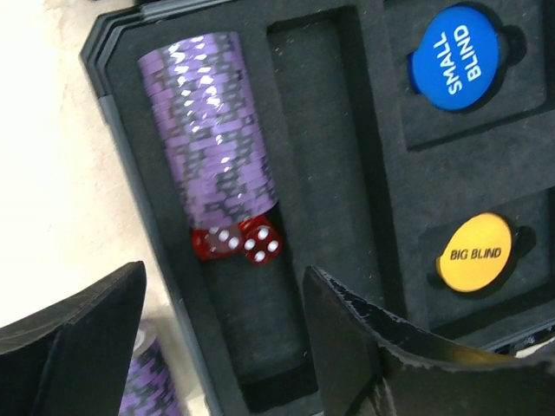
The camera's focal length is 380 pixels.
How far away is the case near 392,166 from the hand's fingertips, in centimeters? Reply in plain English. The Euclidean distance from the gripper fingertips to the case near 392,166 is 9.0 cm.
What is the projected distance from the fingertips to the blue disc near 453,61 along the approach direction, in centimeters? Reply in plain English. Looking down the gripper's axis, the fingertips are behind the blue disc near 453,61 by 9.7 cm.
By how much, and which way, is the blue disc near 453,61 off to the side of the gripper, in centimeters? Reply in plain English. The left/right displacement of the blue disc near 453,61 relative to the tool tip is 11.2 cm to the right.
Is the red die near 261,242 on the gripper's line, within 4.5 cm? yep
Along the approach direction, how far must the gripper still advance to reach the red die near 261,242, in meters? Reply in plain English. Only counting the approach direction, the red die near 261,242 is forward of the fingertip plane by 0.022 m.
